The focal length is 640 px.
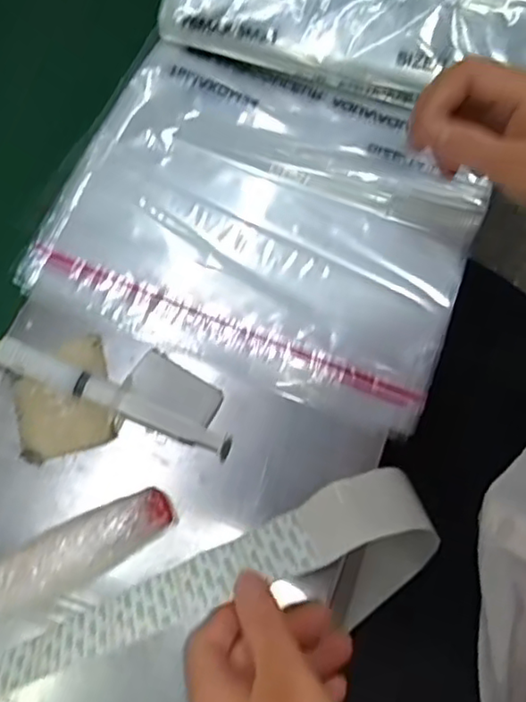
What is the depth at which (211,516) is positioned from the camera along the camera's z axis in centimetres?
37.7

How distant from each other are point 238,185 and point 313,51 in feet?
0.366

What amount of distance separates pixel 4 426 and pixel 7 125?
48.3 centimetres

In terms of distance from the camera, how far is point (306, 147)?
434 mm

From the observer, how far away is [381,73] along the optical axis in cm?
43.1

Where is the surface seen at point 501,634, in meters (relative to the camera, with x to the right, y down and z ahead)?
(0.120, 0.142, 0.344)

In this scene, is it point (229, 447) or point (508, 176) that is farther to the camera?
point (229, 447)

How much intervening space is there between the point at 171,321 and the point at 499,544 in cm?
22.5

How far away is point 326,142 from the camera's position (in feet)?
1.431

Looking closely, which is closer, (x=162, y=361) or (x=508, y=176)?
(x=508, y=176)

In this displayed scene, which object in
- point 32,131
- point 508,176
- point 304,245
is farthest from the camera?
point 32,131

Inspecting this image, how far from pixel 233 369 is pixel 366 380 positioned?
0.269 ft

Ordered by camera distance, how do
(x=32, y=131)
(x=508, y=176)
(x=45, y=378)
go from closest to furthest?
(x=508, y=176)
(x=45, y=378)
(x=32, y=131)

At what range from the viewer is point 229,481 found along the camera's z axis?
0.382 m

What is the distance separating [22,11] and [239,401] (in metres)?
0.513

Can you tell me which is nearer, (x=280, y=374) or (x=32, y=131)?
(x=280, y=374)

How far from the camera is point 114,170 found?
1.392 feet

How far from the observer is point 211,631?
13.03 inches

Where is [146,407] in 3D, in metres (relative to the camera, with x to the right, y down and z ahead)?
(-0.069, 0.032, 0.373)

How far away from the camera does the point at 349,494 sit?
1.234ft

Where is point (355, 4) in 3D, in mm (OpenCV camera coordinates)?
(64, -241, 422)

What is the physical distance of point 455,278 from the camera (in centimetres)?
41.2

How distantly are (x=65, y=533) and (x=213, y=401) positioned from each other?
0.110 metres
